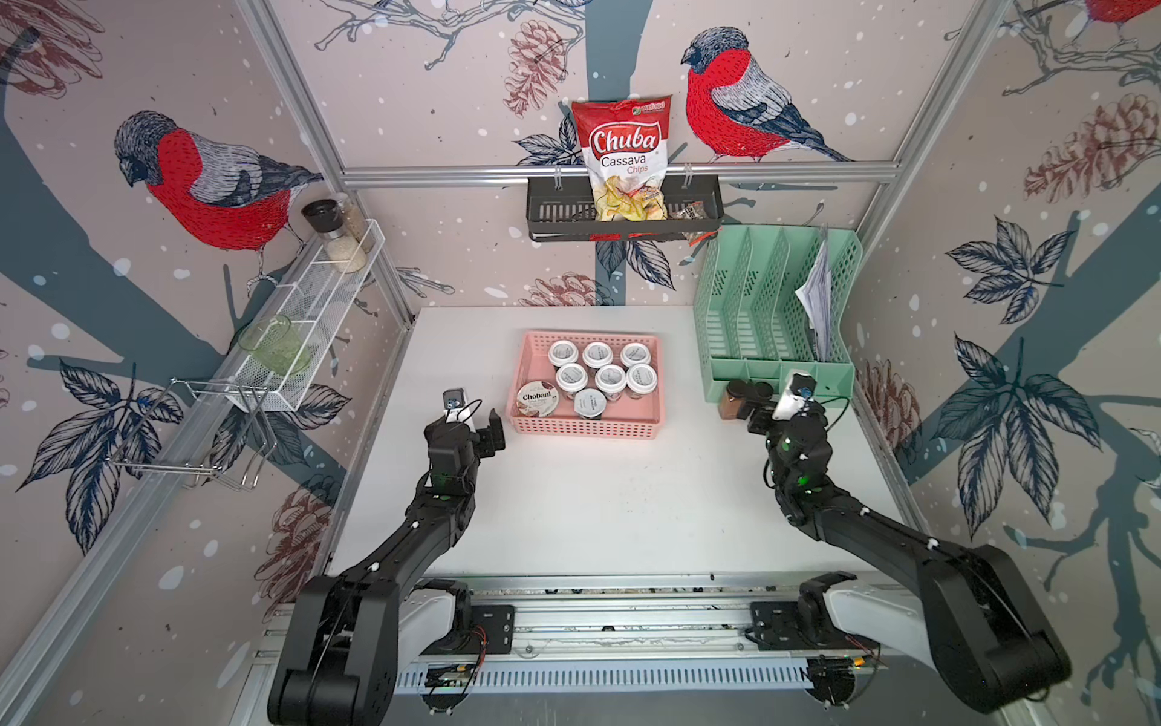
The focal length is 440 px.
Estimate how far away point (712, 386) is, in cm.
100.1
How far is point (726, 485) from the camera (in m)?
0.923
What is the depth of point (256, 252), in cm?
75.7
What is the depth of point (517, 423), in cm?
95.3
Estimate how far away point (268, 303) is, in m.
0.755
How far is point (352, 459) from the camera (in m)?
1.014
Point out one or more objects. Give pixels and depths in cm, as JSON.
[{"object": "Chobani yogurt cup", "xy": [537, 398], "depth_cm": 99.3}, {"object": "wire rack hanger", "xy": [222, 432], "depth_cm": 68.5}, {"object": "green glass cup", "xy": [273, 339], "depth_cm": 70.3}, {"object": "black lid spice jar", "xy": [326, 215], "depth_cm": 79.6}, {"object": "pink plastic basket", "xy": [570, 383], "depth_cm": 99.7}]
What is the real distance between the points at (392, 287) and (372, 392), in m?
0.280
